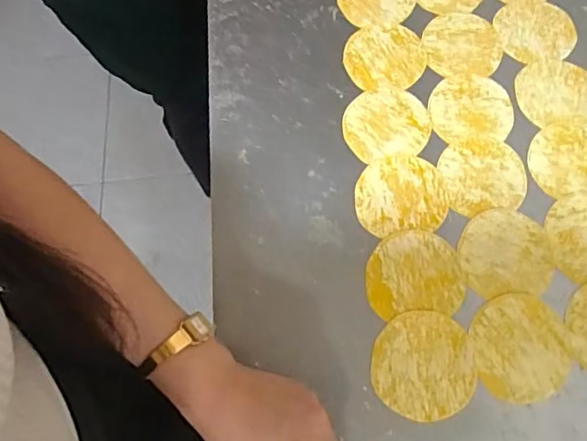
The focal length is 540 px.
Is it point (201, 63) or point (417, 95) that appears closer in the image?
point (417, 95)

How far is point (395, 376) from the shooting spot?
0.440 meters

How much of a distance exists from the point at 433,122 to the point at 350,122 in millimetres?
80

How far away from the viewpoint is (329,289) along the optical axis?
469 millimetres

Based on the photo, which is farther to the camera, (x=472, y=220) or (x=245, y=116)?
(x=245, y=116)

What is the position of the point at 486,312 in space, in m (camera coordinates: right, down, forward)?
(0.163, 0.077, 0.446)

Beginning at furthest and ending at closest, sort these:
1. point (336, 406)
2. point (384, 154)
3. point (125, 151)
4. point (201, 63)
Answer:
point (125, 151)
point (201, 63)
point (384, 154)
point (336, 406)

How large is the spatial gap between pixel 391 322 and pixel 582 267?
0.569 feet

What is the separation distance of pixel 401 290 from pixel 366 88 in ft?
0.670

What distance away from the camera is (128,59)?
78.0 centimetres

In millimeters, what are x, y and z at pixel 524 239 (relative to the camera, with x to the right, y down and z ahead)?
(206, 16, 461)

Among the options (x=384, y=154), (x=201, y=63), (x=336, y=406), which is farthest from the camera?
(x=201, y=63)

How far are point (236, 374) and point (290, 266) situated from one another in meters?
0.115

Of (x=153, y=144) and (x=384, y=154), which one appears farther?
(x=153, y=144)

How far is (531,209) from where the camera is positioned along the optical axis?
46.7 cm

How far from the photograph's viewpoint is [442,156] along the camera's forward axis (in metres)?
0.491

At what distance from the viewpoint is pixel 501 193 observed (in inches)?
18.69

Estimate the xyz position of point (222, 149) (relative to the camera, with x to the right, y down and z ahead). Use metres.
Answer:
(-0.066, -0.069, 0.521)

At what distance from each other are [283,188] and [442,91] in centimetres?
18.5

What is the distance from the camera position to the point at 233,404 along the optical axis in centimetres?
37.9

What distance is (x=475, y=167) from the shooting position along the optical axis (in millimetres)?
485

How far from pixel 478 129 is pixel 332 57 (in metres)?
0.165

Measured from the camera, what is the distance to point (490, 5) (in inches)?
21.04
